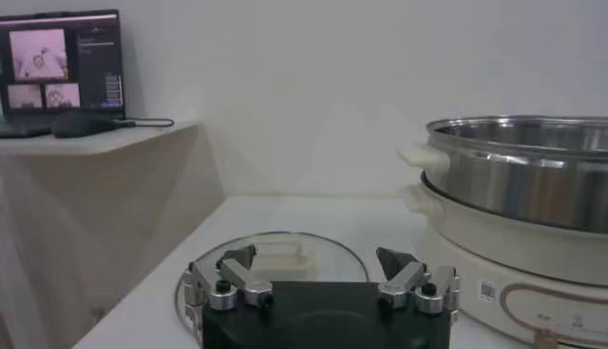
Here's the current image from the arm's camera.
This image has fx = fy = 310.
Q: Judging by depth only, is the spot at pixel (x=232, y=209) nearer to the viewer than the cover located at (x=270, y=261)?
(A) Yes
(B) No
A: B
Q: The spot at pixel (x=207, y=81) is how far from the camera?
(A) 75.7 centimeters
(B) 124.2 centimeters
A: A
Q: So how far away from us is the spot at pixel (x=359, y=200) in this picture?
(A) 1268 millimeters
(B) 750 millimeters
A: B
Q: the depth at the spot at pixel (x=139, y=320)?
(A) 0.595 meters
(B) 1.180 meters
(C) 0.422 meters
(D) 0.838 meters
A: C
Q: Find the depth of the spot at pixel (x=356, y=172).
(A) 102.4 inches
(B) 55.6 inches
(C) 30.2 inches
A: C
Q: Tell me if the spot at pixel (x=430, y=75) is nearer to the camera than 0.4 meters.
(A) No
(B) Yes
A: A
